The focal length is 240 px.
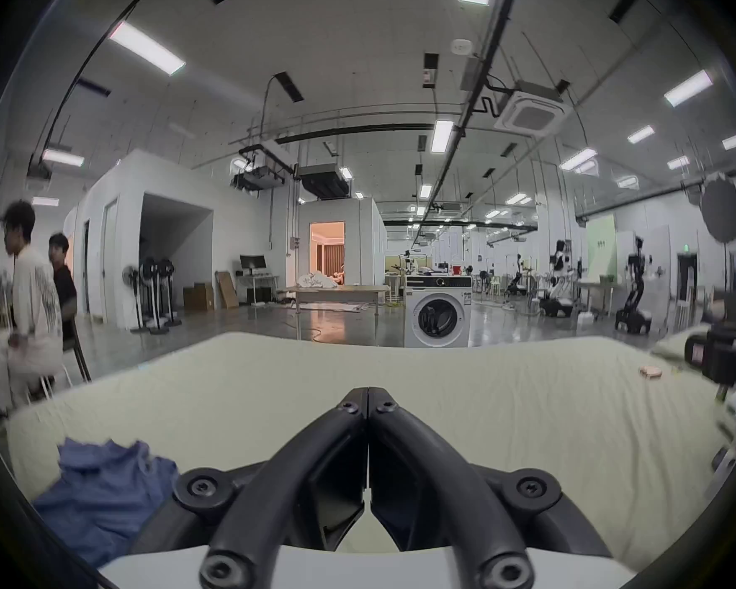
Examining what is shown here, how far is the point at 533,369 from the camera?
0.648 metres

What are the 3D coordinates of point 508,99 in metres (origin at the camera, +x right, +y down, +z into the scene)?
(1.989, -2.713, 2.178)

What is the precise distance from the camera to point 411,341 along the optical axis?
6.666 ft

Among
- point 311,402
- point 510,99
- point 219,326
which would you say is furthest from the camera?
point 219,326

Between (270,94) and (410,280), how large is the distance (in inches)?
227.92

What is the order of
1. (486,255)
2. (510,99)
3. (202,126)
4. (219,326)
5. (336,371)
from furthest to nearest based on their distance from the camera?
(486,255), (202,126), (219,326), (510,99), (336,371)

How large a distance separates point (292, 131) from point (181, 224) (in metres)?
4.002

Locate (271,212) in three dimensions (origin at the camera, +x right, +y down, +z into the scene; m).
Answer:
(-2.815, -2.378, 6.317)

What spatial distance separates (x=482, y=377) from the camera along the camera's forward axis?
652 millimetres

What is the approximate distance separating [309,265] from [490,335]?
5.673 m

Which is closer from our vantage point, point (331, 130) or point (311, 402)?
point (311, 402)

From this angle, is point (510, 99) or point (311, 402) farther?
point (510, 99)

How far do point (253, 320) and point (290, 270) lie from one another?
9.912 feet

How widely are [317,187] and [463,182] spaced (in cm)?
576.6

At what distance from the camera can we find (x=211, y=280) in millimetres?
4597

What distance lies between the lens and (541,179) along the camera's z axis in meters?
5.333

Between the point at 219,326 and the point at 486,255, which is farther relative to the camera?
the point at 486,255

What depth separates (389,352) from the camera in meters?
0.923

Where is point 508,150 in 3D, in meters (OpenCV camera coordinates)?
(4.920, -5.005, 6.334)

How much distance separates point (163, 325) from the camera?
2.909 metres

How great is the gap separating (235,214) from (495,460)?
6496mm

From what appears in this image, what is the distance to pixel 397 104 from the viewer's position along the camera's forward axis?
4567 mm

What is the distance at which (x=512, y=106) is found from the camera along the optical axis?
7.366ft
